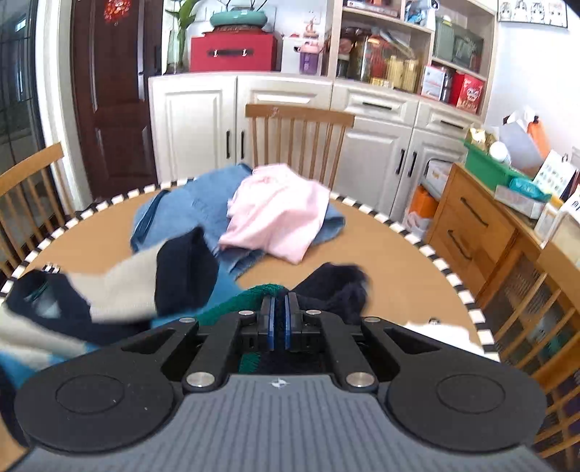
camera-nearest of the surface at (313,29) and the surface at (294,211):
the surface at (294,211)
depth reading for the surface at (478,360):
5.5 centimeters
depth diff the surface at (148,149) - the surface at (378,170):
46.5 centimeters
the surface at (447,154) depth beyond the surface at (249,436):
120.6 centimeters
